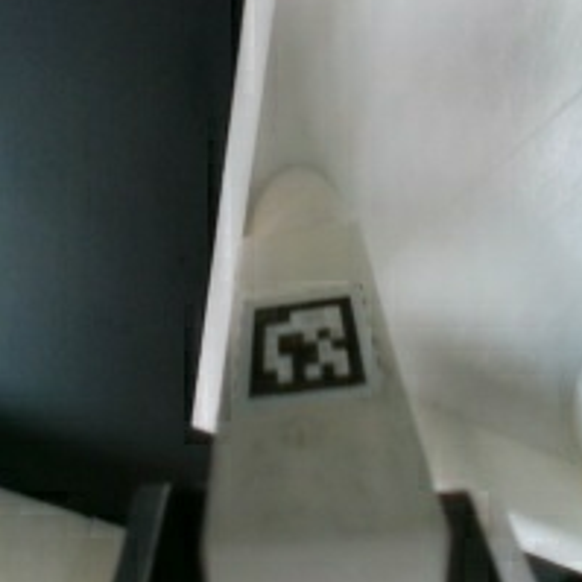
farther from camera: the spot at <229, 24> or the spot at <551, 317>? -> The spot at <551, 317>
Tell me how far into the scene the spot at <273, 62> sits, measured from the camera. -> 13.4 centimeters
Next, the distance between the spot at <387, 212> and the spot at <551, 317>. -> 6.1 centimeters
